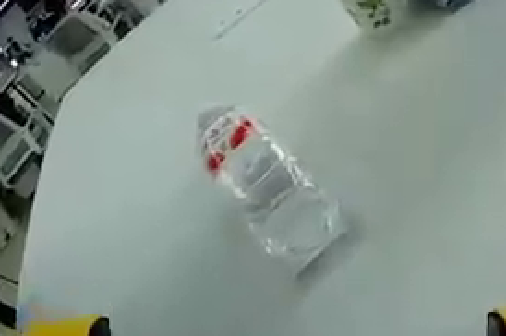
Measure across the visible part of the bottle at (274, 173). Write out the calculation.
Actual size: about 4.2 cm
Edges: (242, 204), (294, 156)
Size in the image = sqrt((294 - 242)^2 + (204 - 156)^2) = 71 px
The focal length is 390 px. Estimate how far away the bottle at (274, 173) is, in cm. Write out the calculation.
Distance from the camera = focal length * actual size / size in the image = 390 * 4.2 / 71 = 23.1 cm
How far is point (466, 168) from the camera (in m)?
0.214
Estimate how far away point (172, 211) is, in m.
0.341
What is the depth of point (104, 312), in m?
0.298
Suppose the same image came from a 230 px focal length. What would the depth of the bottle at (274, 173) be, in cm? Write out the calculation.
Distance from the camera = focal length * actual size / size in the image = 230 * 4.2 / 71 = 13.6 cm
